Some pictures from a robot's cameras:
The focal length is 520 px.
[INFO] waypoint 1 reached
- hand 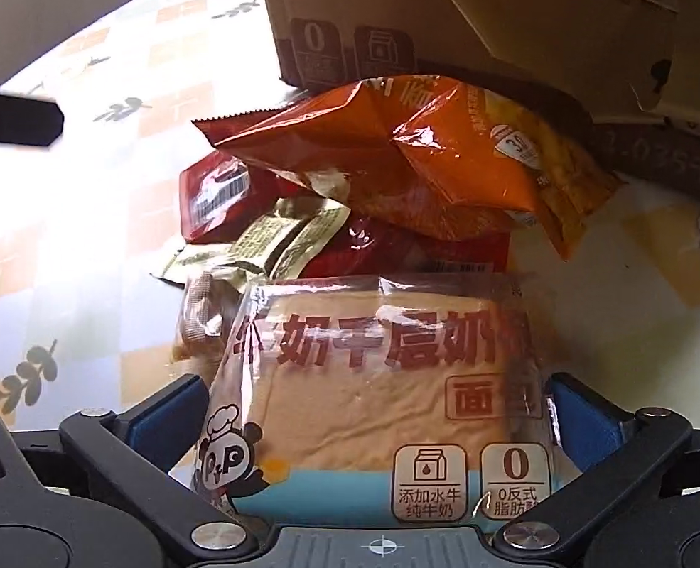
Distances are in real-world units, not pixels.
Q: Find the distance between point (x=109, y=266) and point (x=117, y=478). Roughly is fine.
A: 20 centimeters.
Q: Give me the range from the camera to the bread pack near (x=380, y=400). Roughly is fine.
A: 12 centimeters.
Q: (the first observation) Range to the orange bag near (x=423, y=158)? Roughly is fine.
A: 17 centimeters.
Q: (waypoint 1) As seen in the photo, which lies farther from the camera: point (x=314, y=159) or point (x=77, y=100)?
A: Point (x=77, y=100).
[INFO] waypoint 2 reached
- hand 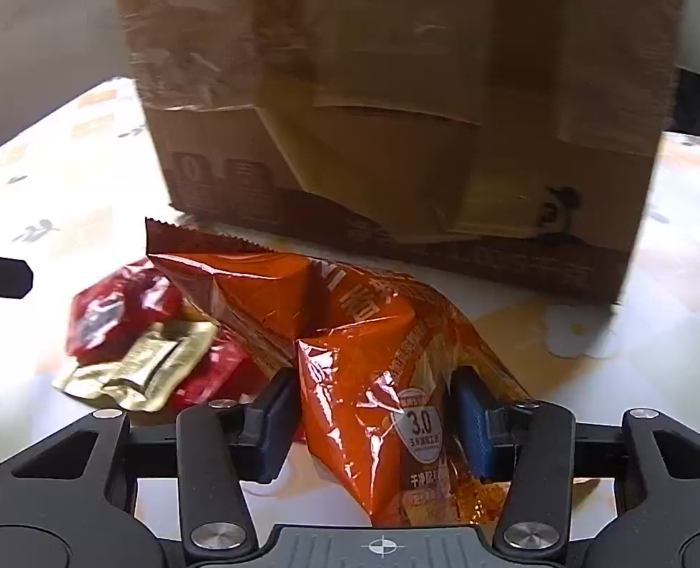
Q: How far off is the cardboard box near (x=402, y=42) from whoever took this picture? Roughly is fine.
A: 21 centimeters.
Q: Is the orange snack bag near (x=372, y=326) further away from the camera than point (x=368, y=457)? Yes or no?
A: Yes.
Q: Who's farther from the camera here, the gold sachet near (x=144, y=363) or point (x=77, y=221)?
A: Point (x=77, y=221).
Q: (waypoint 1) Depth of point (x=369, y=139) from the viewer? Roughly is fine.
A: 19 centimeters.
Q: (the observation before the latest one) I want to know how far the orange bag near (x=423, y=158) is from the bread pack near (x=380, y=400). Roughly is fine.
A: 8 centimeters.
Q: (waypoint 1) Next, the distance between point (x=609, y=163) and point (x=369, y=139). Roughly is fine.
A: 13 centimeters.
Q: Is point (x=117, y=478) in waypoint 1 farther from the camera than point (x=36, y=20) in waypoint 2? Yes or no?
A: No.
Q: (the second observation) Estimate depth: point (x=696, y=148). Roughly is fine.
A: 38 centimeters.
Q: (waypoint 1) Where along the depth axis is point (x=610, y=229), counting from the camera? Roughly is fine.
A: 22 centimeters.
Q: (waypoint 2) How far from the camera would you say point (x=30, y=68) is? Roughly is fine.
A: 100 centimeters.
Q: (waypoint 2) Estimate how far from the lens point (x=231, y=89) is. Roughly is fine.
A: 27 centimeters.
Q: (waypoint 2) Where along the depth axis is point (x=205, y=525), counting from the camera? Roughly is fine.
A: 6 centimeters.
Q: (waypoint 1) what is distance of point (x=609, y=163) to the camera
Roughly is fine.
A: 24 centimeters.
